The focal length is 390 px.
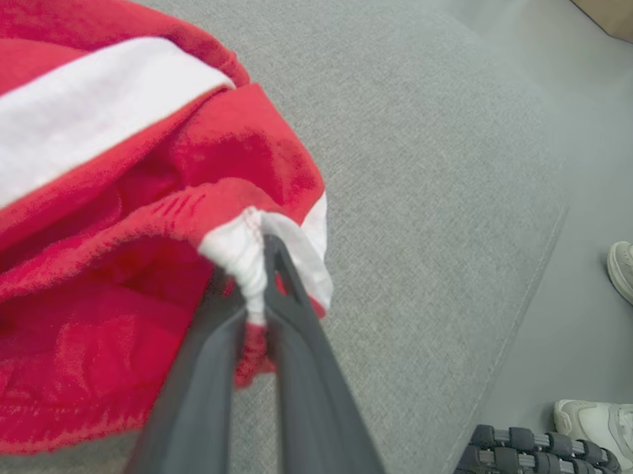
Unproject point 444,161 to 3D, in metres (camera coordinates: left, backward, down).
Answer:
(-0.083, -0.273, -0.050)

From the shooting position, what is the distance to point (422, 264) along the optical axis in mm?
218

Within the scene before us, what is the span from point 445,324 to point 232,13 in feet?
0.789

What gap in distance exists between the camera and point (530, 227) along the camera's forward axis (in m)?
0.300

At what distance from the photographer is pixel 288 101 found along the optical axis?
9.11 inches

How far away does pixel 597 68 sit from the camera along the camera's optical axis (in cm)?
169.3

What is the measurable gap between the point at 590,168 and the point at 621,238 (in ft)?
0.797

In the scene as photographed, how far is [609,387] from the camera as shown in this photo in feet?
2.384

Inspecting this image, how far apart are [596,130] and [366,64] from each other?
1351mm

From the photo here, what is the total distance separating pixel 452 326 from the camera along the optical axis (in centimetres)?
21.3

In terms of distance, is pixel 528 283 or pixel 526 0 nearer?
pixel 528 283

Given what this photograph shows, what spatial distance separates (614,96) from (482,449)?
5.483ft

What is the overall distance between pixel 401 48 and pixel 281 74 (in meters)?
0.140

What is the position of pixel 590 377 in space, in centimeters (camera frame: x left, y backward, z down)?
(-45.3, -72.4, 23.5)

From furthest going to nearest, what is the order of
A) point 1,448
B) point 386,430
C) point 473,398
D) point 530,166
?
point 530,166, point 473,398, point 386,430, point 1,448

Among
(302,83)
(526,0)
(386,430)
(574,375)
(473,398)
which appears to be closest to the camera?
(386,430)

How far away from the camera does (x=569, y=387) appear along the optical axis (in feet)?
2.269

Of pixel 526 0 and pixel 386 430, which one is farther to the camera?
pixel 526 0

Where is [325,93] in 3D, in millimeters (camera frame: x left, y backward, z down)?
(-6, -253, -93)

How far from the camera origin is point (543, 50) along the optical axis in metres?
1.603

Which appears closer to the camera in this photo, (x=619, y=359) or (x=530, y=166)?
(x=530, y=166)

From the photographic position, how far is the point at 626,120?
148.6cm

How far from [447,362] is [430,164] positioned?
0.406 feet
